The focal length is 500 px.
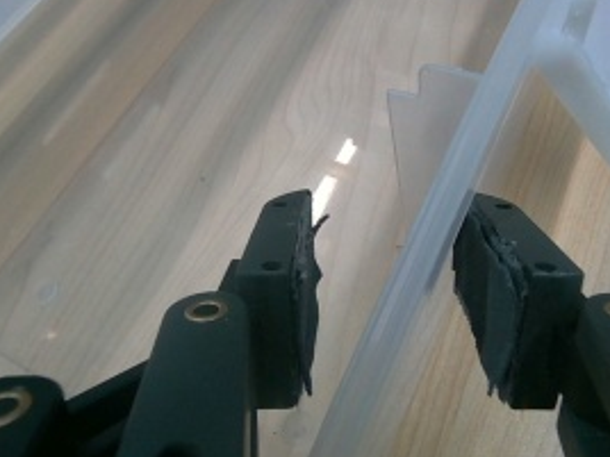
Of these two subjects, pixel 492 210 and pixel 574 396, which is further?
pixel 492 210

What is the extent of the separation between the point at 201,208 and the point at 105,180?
0.051 metres

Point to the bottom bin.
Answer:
(438, 242)

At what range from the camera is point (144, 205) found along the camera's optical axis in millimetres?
216

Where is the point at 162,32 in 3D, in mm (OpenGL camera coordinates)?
(-74, 103, -270)

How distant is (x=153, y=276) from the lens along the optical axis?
0.198m

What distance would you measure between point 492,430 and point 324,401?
53 mm

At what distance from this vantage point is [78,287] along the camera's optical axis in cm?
20.4

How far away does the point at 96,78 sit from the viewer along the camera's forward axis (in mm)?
264

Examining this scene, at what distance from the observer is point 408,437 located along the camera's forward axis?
14.9 centimetres

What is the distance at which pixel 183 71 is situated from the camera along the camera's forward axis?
25.2 cm

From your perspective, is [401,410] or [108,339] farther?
[108,339]

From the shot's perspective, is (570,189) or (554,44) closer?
(554,44)

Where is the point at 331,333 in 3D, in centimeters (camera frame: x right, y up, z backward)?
(0.9, -3.6, -17.0)

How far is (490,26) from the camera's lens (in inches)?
8.75

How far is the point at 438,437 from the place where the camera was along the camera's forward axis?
0.482ft

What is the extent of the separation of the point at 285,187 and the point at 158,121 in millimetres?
77

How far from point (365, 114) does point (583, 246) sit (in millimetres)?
103
